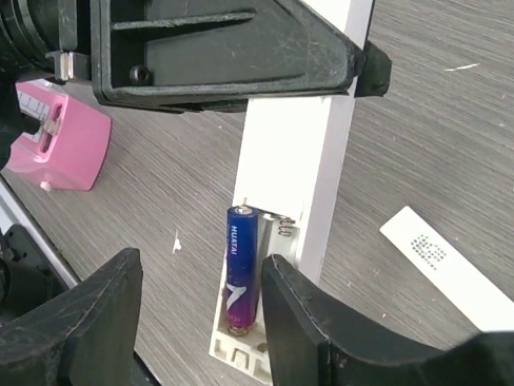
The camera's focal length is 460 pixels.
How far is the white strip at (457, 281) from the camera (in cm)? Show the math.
Actual size ≈ 2.9 cm
Edge pixels: (445, 295), (473, 266)
Size in pixels = √((473 − 445)² + (295 − 266)²) = 40 px
Distance from the camera = focal length × actual size / size in pixels = 460 × 2.9 / 40 = 33.4 cm
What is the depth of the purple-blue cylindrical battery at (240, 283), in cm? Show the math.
Actual size ≈ 4.4 cm
Edge pixels: (240, 331), (242, 206)
Size in pixels = √((242 − 240)² + (331 − 206)²) = 125 px
Distance from the camera = focal length × actual size / size in pixels = 460 × 4.4 / 125 = 16.2 cm
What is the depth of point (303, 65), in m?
0.128
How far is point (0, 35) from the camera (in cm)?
20.9
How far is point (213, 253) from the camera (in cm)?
42.3
